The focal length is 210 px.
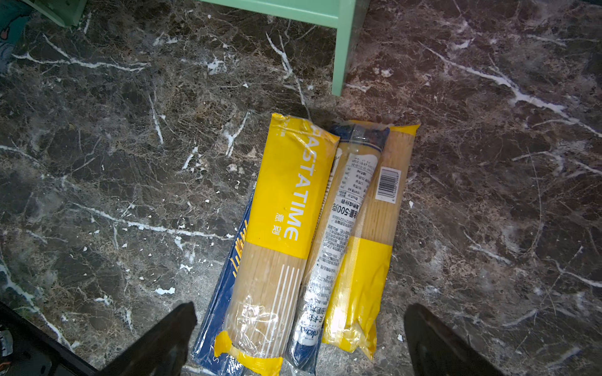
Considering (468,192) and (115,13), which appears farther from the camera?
(115,13)

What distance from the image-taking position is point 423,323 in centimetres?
7.4

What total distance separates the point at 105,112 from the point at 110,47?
113mm

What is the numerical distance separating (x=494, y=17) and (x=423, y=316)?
0.413m

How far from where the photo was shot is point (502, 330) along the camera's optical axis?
25.2 centimetres

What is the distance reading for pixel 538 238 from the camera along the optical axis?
258mm

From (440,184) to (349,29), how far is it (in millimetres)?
209

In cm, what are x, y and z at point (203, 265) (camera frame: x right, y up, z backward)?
(-13.6, -9.5, -30.3)

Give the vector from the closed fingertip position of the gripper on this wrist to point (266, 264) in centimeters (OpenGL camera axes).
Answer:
(-3.4, -2.1, -13.6)

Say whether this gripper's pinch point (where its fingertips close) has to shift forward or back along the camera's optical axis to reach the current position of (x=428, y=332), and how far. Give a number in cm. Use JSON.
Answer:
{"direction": "back", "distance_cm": 2.3}

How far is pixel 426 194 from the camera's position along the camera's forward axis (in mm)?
279

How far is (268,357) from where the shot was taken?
0.217 meters

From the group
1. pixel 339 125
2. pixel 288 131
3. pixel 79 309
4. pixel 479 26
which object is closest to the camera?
pixel 288 131

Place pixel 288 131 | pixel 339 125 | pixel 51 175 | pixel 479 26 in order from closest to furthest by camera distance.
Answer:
pixel 288 131 → pixel 339 125 → pixel 479 26 → pixel 51 175

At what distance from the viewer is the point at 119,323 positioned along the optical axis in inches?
12.27

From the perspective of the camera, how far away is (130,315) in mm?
311

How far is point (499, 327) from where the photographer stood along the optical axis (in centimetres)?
25.3

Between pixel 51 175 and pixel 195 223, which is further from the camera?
pixel 51 175

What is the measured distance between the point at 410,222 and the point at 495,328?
148mm

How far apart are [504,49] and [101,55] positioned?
627 mm

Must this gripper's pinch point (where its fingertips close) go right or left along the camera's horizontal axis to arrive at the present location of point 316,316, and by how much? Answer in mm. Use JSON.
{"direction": "right", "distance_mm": 21}

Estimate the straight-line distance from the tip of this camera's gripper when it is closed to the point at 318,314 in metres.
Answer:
0.160

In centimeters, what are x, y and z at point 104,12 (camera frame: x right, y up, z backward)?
(-34.4, 30.3, -37.7)

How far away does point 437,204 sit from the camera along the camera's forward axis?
0.907 ft

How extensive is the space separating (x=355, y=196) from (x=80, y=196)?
430 mm

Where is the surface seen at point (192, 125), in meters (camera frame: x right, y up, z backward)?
(-0.165, 0.101, -0.330)
